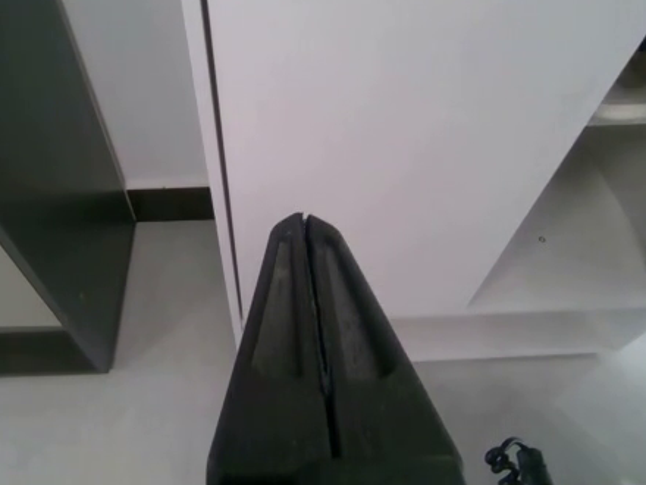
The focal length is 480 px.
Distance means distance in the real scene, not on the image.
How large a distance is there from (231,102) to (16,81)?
25.3cm

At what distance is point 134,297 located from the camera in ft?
2.32

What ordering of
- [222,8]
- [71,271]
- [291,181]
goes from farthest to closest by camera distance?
[71,271]
[291,181]
[222,8]

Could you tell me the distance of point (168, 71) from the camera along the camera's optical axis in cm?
59.7

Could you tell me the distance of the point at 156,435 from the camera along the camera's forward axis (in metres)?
0.59

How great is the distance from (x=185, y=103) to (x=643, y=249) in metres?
0.60

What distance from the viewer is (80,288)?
1.783ft

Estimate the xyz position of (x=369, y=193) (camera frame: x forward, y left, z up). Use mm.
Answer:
(398, -36, 40)

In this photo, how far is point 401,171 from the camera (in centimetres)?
38.3

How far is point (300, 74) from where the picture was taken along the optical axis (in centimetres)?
30.4

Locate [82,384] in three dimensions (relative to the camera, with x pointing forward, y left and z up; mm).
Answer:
(620, 330, -195)

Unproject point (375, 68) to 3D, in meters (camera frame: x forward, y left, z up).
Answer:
(0.307, -0.032, 0.109)

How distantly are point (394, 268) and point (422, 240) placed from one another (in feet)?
0.15

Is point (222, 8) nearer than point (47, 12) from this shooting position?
Yes

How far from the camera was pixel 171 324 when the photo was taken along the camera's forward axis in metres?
0.69

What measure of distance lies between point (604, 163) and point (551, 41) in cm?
44.9

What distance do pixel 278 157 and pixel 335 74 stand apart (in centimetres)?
7.7

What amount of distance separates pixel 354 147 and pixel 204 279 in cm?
45.0

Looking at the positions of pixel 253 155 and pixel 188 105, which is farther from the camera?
pixel 188 105

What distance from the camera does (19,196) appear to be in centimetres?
41.5

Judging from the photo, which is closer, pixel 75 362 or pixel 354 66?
pixel 354 66

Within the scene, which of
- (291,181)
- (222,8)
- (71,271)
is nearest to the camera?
(222,8)

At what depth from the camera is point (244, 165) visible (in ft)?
1.18
